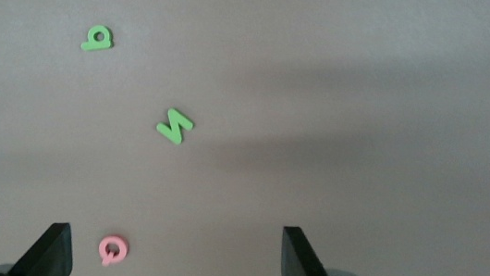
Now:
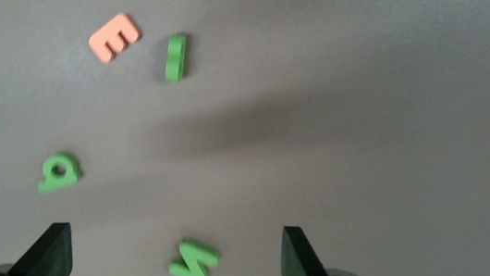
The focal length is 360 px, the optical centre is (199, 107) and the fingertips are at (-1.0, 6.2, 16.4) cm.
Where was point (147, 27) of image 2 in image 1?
out of view
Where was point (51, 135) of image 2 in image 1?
[99, 12]
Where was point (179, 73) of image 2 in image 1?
out of view
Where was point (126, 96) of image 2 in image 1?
out of view
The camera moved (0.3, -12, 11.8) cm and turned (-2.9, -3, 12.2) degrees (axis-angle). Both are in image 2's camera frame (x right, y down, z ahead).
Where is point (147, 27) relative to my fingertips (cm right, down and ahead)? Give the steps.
In image 1: out of view, so can't triangulate
Estimated depth ≈ 24.9 cm
Right of the camera = (x − centre x) × depth / focal length = (147 − 199) × 24.9 / 360 = -3.6 cm
Down from the camera = (y − centre y) × depth / focal length = (27 − 107) × 24.9 / 360 = -5.5 cm
From the fingertips = (right, down, depth) − fingertips = (-3.6, -5.5, 24.9) − (-1.0, 6.2, 16.4) = (-2.6, -11.7, 8.5) cm
Is that point where the fingertips would close? no
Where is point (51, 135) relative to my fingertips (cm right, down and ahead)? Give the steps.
In image 1: (99, 12)
Lens distortion: small
Corrected for the turn = (99, 12) rotated by (2.9, 3, -12.2) degrees = (98, 15)
Disparity in y = 15 − 135 = -120 px
Pixels from centre = 15 − 107 = -92 px
Depth = (focal length × move down − pixels from centre × move ahead) / disparity = (360 × (-12) − (-92) × 11.8) / (-120) = (-4320 − (-1085.6)) / (-120) = -3234.4 / (-120) = 27.0 cm
Right of the camera = (x − centre x) × depth / focal length = (51 − 199) × 27.0 / 360 = -11.1 cm
Down from the camera = (y − centre y) × depth / focal length = (135 − 107) × 27.0 / 360 = 2.1 cm
From the fingertips = (right, down, depth) − fingertips = (-11.1, 2.1, 27.0) − (-1.0, 6.2, 16.4) = (-10.1, -4.1, 10.6) cm
Is that point where the fingertips would close? no
